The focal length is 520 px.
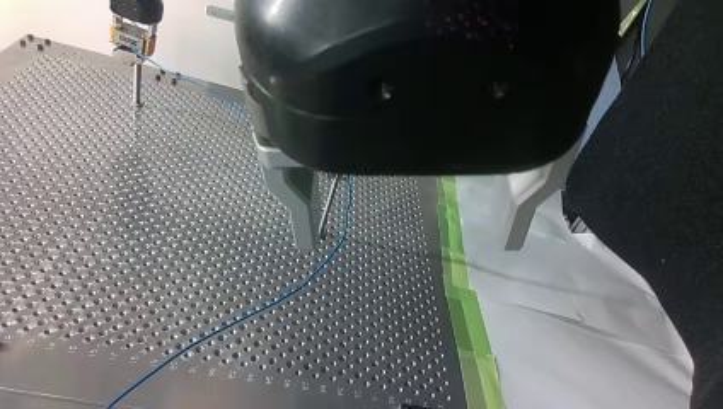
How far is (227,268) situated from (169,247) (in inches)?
3.10

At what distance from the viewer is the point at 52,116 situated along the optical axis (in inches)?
31.87

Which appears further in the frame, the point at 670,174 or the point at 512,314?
the point at 670,174

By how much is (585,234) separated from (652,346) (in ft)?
0.966

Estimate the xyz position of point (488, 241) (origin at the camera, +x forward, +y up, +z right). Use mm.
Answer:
(905, -36, 212)

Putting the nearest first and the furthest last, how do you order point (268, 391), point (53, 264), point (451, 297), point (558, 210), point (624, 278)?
1. point (268, 391)
2. point (53, 264)
3. point (451, 297)
4. point (624, 278)
5. point (558, 210)

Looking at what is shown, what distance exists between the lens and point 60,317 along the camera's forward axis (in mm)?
548

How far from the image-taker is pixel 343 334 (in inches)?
25.20

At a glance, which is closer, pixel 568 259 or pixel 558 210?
pixel 568 259

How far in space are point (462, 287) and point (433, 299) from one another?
6.6 centimetres

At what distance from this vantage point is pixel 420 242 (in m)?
0.834

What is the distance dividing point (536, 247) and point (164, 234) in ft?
2.094

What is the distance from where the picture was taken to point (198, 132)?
895mm

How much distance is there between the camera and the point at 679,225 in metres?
0.893

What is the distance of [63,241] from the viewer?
628mm

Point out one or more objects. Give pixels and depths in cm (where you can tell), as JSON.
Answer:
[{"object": "cable", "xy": [282, 299]}, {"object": "post", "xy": [328, 205], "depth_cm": 74.5}]

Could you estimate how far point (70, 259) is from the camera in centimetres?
61.0

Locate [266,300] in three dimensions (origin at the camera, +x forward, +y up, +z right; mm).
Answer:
(648, -100, -126)
